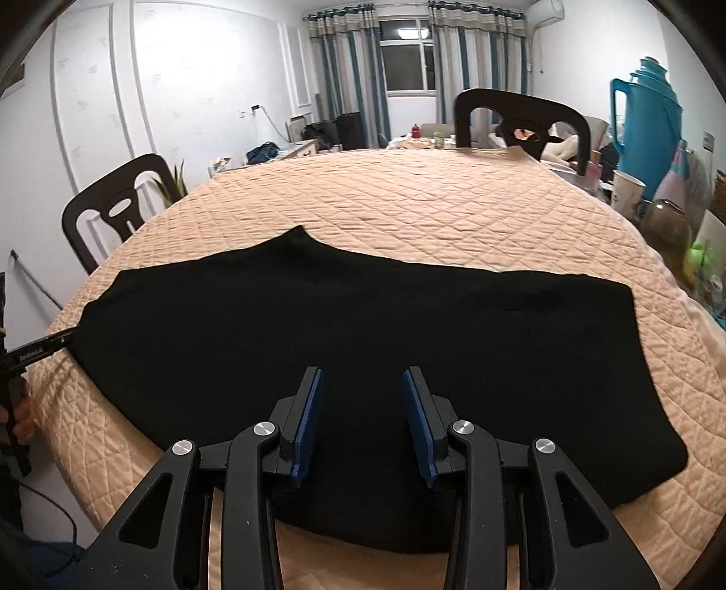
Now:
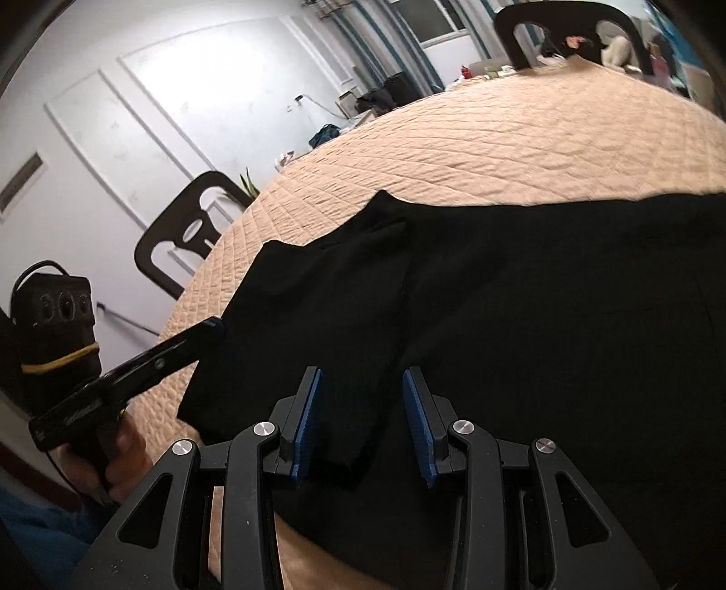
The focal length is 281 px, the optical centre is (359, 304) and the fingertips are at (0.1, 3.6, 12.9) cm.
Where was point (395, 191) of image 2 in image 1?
[310, 228]
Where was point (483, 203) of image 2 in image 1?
[375, 254]
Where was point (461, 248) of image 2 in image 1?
[347, 284]
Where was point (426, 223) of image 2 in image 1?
[326, 260]
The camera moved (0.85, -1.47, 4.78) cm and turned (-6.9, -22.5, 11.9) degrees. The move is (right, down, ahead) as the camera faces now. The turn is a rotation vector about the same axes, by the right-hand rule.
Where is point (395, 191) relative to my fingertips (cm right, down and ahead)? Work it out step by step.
In image 1: (310, 228)
Lens distortion: small
Corrected for the turn = (310, 228) rotated by (6.9, 22.5, -11.9) degrees = (402, 191)
Shift in x = 402 - 395 = 7 px, too small to triangulate
Depth ≈ 26.0 cm
Right of the camera ≈ 3.5 cm
Down from the camera ≈ -11.2 cm
From the fingertips = (right, down, depth) - fingertips = (3.5, -11.2, 26.0) - (0.1, 3.6, 12.9) = (3.4, -14.8, 13.1) cm
Between the fingers? no
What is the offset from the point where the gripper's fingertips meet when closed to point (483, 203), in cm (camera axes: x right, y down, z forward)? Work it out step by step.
In image 1: (375, 254)
Lens distortion: too large to triangulate
Depth ≈ 18.0 cm
Right of the camera ≈ 9.0 cm
Down from the camera ≈ -7.4 cm
From the fingertips = (right, down, depth) - fingertips = (9.0, -7.4, 18.0) - (0.1, 3.6, 12.9) = (8.9, -11.0, 5.1) cm
Between the fingers? no
